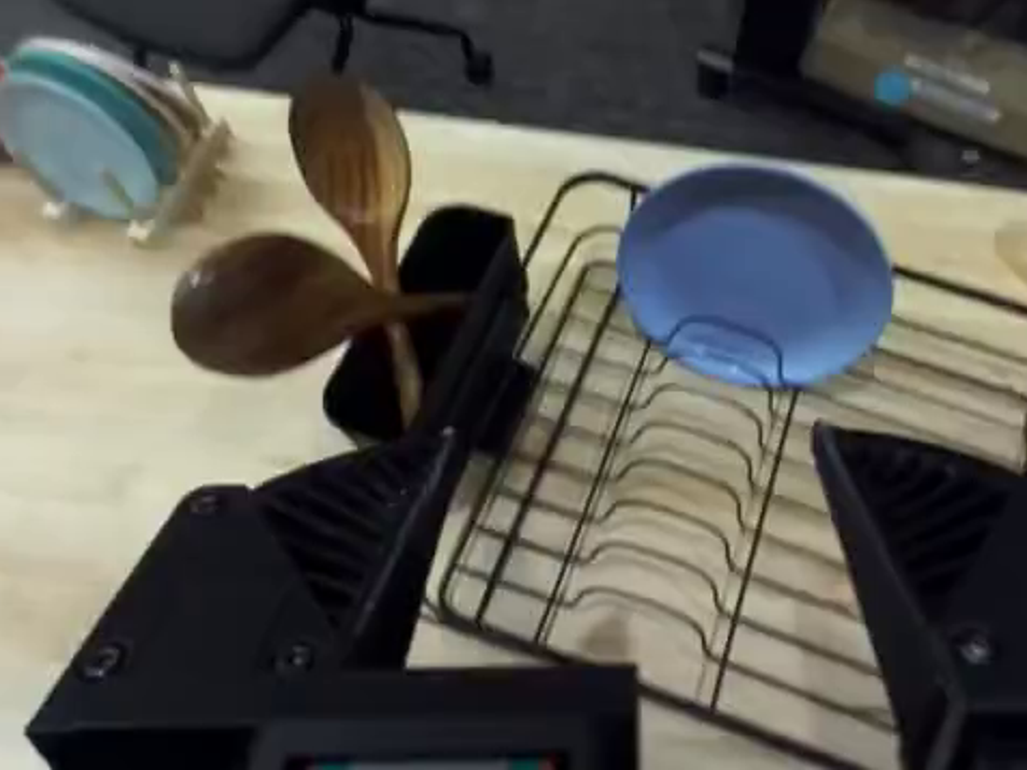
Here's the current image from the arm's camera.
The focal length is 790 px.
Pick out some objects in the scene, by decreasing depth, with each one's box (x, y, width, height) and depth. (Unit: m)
blue plate: [618, 166, 276, 221], 0.523 m
black utensil holder: [323, 206, 207, 246], 0.465 m
wooden spoon: [289, 77, 133, 347], 0.408 m
wooden spoon: [170, 234, 297, 142], 0.326 m

